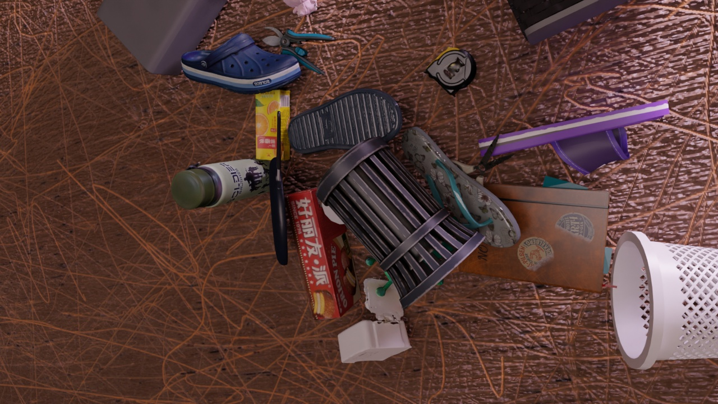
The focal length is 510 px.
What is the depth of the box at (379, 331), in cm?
95.4
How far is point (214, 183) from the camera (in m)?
0.90
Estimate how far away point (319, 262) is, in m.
0.93
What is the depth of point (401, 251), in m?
0.88
